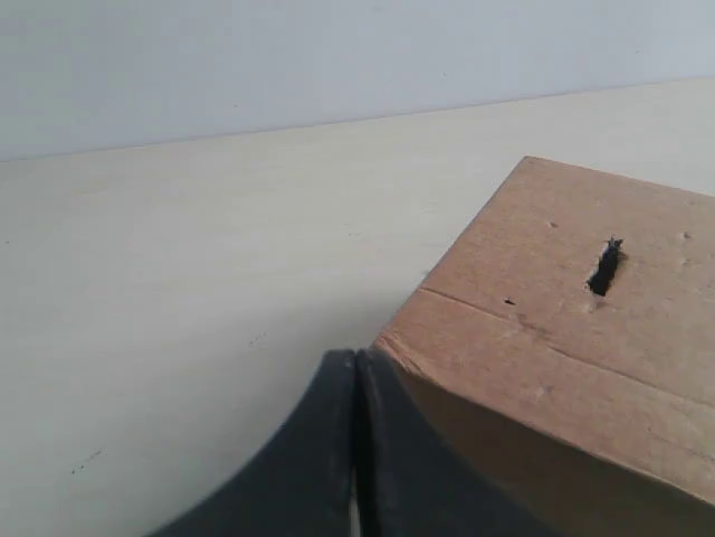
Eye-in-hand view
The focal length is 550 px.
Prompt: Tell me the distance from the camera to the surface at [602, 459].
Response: 0.167m

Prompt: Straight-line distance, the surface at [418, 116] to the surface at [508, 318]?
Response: 0.477m

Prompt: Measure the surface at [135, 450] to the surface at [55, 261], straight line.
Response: 0.222m

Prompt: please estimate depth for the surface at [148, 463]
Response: 0.305m

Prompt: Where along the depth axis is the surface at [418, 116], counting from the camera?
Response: 0.658m

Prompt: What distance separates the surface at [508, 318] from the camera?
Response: 0.217m

